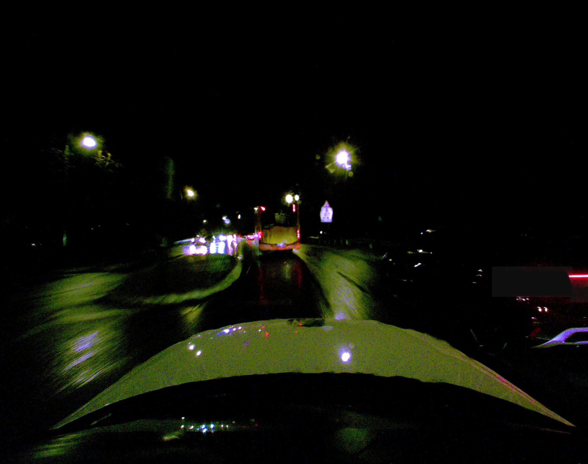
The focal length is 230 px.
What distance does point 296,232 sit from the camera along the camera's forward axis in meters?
13.7

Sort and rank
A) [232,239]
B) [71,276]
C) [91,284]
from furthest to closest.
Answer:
[232,239], [71,276], [91,284]

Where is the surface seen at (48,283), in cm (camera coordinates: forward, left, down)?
(762, 764, 159)

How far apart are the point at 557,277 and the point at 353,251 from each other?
13.2 metres

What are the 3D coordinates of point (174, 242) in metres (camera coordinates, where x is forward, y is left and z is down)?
(6.26, 3.13, 0.28)

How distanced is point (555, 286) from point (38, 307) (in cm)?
841

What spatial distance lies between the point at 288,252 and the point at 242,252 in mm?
5460

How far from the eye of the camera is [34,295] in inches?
241

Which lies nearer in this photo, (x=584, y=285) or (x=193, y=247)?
(x=584, y=285)

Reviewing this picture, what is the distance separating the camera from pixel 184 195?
623 cm

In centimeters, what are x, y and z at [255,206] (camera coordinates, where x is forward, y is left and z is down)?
(1329, 216, -142)

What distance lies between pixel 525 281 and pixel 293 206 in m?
11.8

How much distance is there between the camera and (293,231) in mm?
13662

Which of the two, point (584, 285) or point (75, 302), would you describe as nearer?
point (584, 285)

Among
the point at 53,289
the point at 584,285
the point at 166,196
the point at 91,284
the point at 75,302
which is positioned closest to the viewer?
the point at 584,285

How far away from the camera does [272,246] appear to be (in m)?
13.5

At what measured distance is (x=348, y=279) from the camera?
6982 mm

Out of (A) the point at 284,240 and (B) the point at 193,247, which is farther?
(A) the point at 284,240

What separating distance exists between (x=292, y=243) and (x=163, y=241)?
819cm

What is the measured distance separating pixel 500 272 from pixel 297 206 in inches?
461

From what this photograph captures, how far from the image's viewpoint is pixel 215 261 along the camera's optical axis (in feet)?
35.7

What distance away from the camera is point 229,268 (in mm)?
8874

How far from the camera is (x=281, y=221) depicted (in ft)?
44.4
